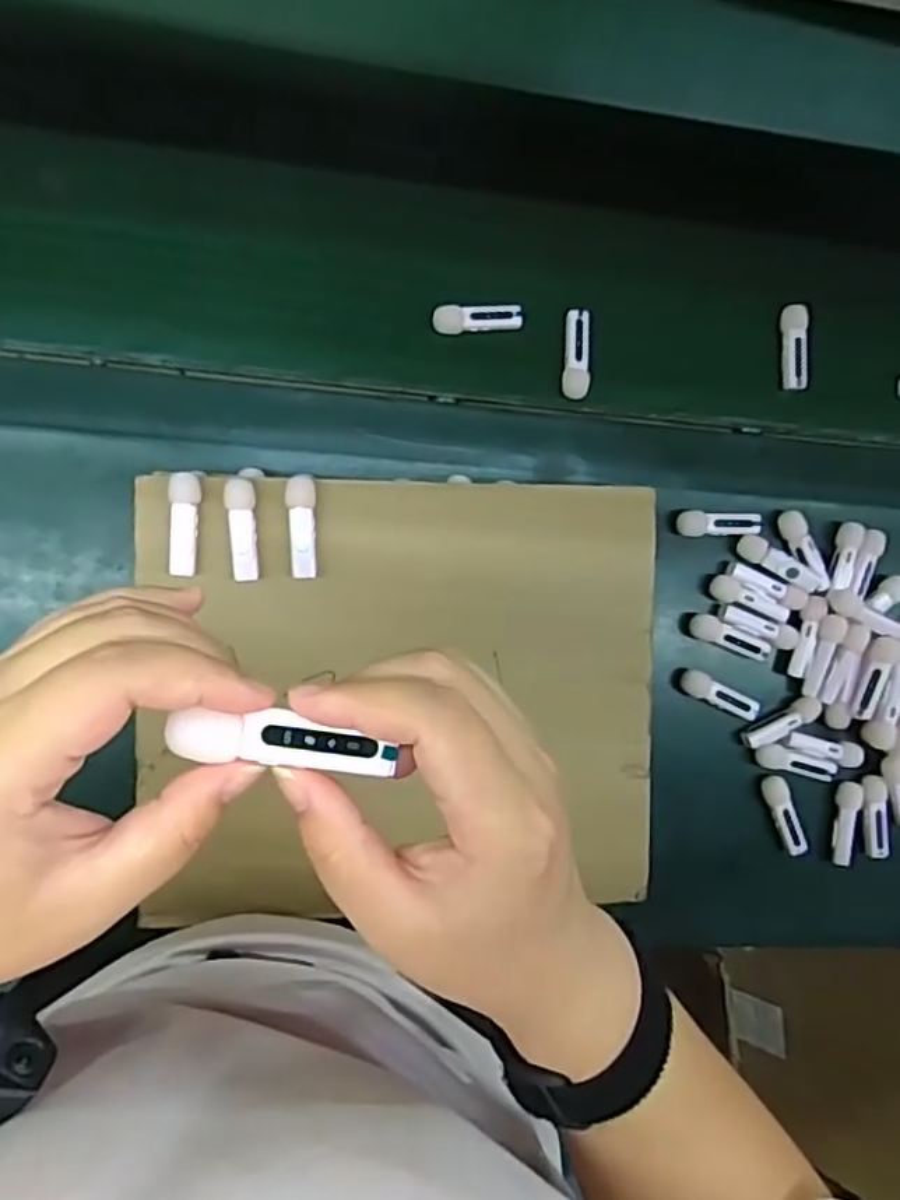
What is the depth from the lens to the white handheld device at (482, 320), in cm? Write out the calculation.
Edges: (431, 320), (523, 320)
Real size parallel to the image plane ~ 6.8 cm
Size in the image = 523 - 431 = 92 px
Focal length ~ 800 px
Distance = focal length * real size / size in the image = 800 * 6.8 / 92 = 59.1 cm
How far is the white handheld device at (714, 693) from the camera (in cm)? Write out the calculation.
Edges: (679, 676), (759, 716)
Real size parallel to the image plane ~ 7.0 cm
Size in the image = sqrt((759 - 679)**2 + (716 - 676)**2) = 89 px
Distance = focal length * real size / size in the image = 800 * 7.0 / 89 = 62.9 cm
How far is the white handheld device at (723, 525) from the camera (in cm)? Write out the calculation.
Edges: (673, 523), (762, 523)
Real size parallel to the image plane ~ 6.9 cm
Size in the image = 762 - 673 = 89 px
Distance = focal length * real size / size in the image = 800 * 6.9 / 89 = 62.0 cm
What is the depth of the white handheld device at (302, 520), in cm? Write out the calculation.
Edges: (300, 474), (301, 579)
Real size parallel to the image plane ~ 6.9 cm
Size in the image = sqrt((301 - 300)**2 + (579 - 474)**2) = 105 px
Distance = focal length * real size / size in the image = 800 * 6.9 / 105 = 52.6 cm
